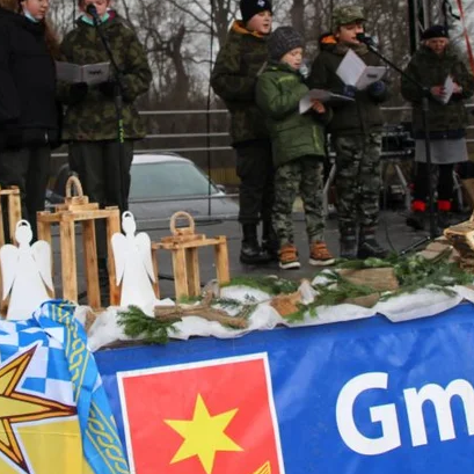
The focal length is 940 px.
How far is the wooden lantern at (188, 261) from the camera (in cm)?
347.9
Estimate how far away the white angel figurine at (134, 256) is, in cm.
320.3
